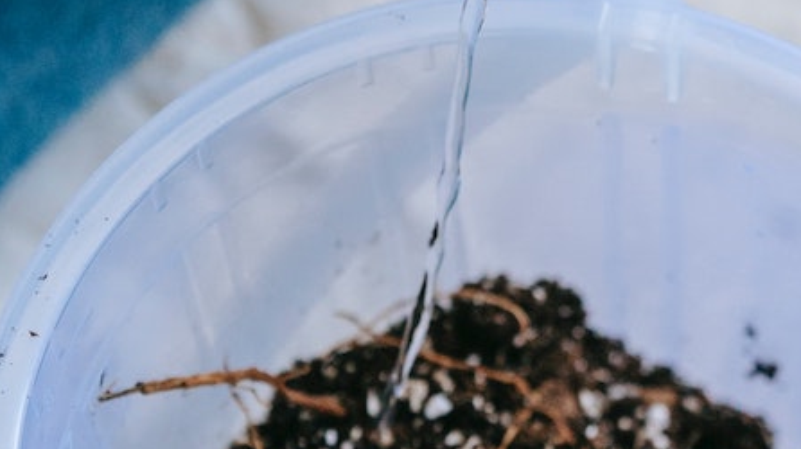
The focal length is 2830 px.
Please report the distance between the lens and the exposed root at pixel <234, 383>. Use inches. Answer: Somewhere near 20.2 inches.
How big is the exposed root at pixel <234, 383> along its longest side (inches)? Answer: I'd guess 1.7 inches.
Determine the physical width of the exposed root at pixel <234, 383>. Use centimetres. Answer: roughly 0.3 centimetres
